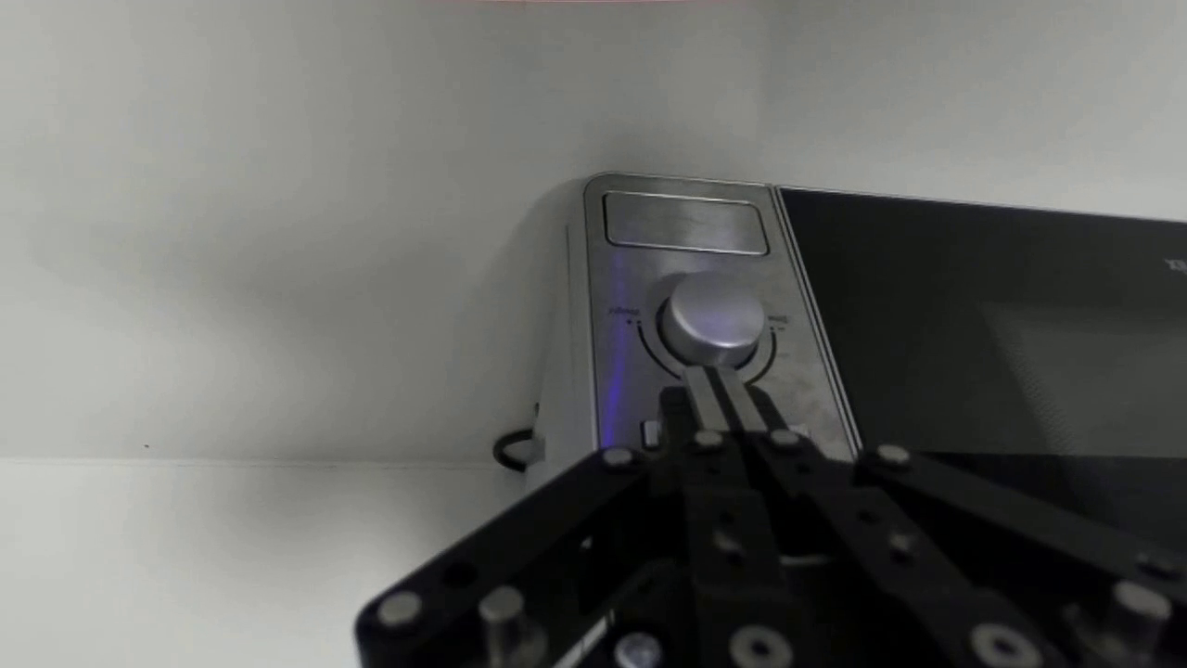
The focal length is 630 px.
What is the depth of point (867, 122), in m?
0.24
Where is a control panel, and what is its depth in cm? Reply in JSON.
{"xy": [616, 389], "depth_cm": 18.5}
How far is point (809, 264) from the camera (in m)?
0.23
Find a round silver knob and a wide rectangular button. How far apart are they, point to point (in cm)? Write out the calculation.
Round silver knob: at (711, 319), depth ≈ 19.1 cm
Wide rectangular button: at (687, 224), depth ≈ 23.1 cm
Gap in the image plane ≈ 3.6 cm
Depth gap = 23.1 - 19.1 = 4.0 cm
Total distance = sqrt(gap in the image plane^2 + depth gap^2) = sqrt(3.6^2 + 4.0^2) = 5.4 cm
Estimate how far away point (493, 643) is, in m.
0.09
